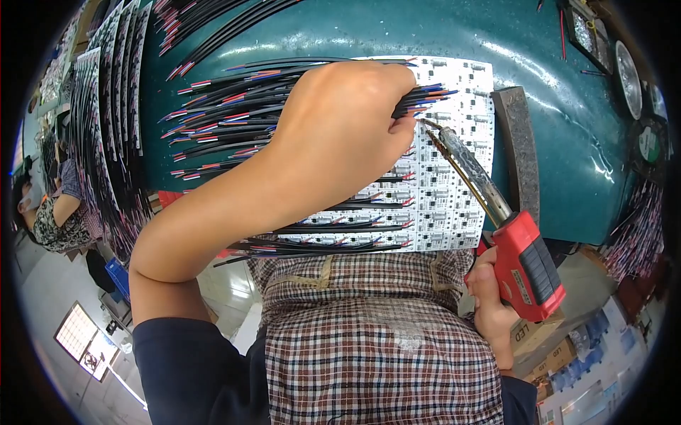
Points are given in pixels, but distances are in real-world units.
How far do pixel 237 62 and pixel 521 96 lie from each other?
0.28 metres

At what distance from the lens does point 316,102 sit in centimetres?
10.7

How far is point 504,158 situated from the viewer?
0.582ft

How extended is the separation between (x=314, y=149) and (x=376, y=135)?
1.31 inches

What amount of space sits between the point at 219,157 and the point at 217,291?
199.2cm

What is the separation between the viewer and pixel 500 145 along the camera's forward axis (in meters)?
0.17

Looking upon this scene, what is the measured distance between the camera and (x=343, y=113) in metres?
0.10

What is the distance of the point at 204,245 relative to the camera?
0.13 metres

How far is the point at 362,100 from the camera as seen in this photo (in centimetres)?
9.8

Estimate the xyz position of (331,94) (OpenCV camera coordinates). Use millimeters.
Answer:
(-8, -60, 102)

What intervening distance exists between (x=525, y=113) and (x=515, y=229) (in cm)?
12.0

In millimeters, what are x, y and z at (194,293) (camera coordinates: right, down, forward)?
(-163, 90, 180)

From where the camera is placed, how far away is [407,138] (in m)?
0.15

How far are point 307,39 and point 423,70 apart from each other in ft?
0.36

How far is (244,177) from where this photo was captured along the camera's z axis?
125mm

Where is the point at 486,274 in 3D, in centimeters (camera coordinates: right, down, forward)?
(12.1, 5.6, 15.4)

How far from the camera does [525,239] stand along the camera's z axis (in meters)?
0.11
